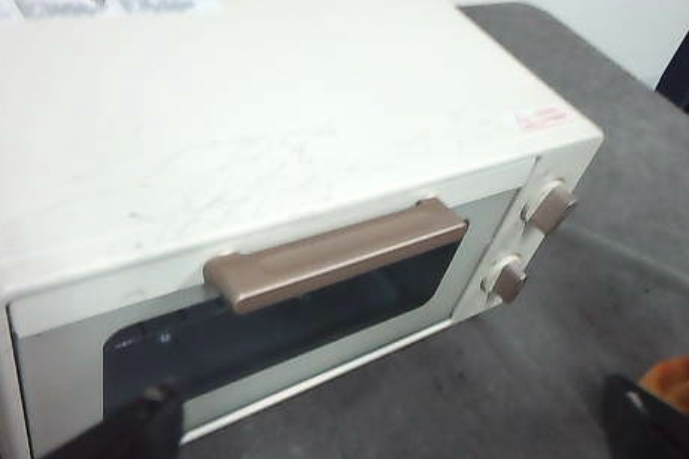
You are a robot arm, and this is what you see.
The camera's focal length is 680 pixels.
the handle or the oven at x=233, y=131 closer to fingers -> The handle.
